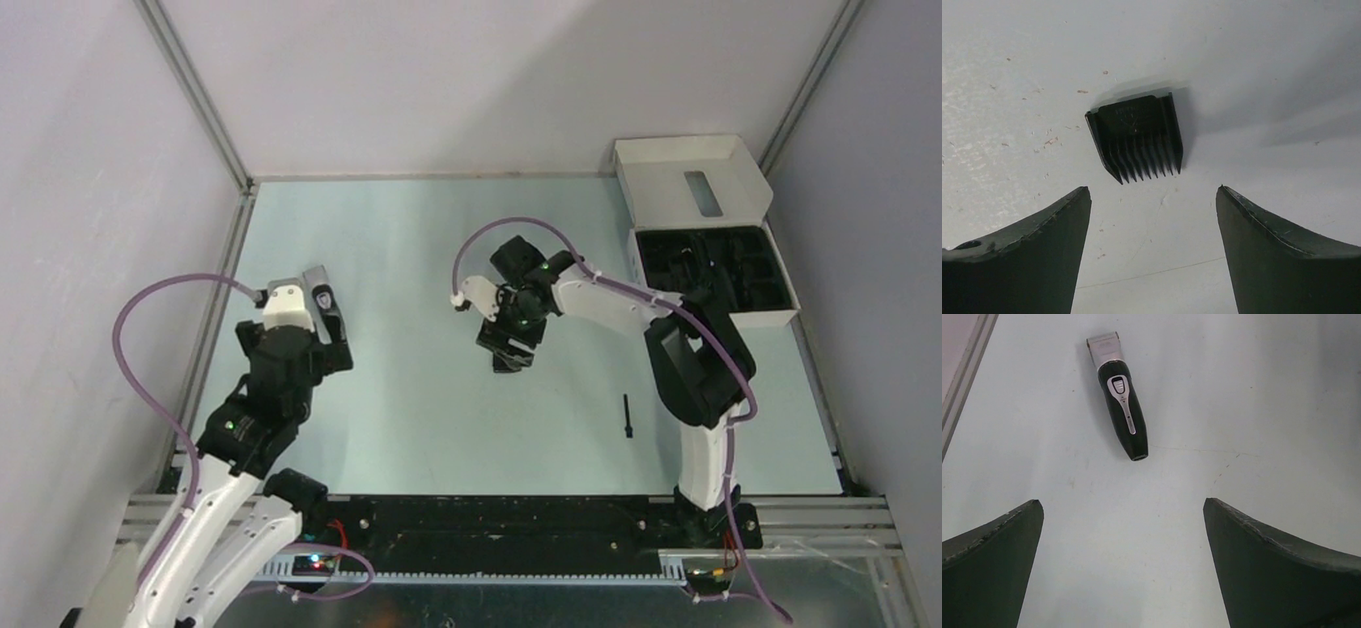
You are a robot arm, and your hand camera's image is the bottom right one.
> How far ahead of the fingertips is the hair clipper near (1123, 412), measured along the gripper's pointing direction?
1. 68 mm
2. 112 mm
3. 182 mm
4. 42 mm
3
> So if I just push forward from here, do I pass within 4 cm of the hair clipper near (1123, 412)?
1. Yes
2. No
2
